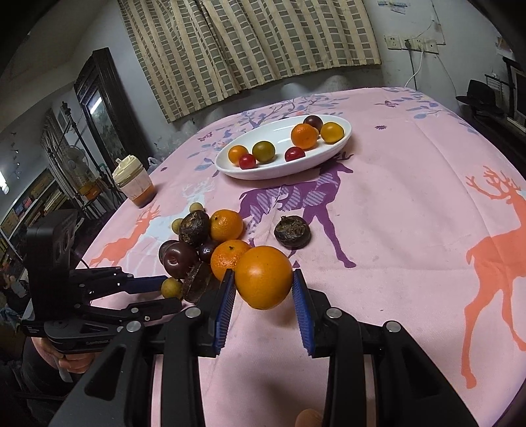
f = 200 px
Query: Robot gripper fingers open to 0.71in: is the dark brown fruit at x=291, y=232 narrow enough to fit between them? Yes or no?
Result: No.
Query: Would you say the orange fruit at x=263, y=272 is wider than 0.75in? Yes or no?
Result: Yes.
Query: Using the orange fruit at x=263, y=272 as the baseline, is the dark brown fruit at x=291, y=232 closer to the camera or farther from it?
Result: Farther.
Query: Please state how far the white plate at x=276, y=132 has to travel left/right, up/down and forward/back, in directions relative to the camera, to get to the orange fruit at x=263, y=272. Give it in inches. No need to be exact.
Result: Left 1in / down 9in / back 12in.
